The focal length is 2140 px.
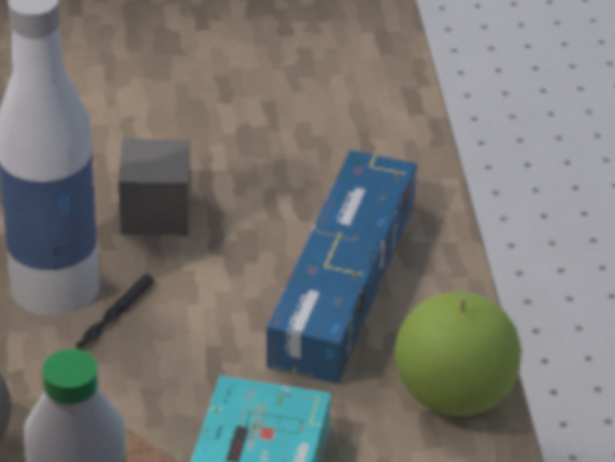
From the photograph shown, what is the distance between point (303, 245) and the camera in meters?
1.465

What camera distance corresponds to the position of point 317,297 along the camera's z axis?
1370mm

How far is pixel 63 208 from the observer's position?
4.428 feet

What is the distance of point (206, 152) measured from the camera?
154.0 centimetres

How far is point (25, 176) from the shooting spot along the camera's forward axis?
4.366 feet

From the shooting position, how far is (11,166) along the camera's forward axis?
133.2 cm

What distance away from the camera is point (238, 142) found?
155.0 centimetres

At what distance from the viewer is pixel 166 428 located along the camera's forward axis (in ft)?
4.365

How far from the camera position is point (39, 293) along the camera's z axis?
4.574 feet
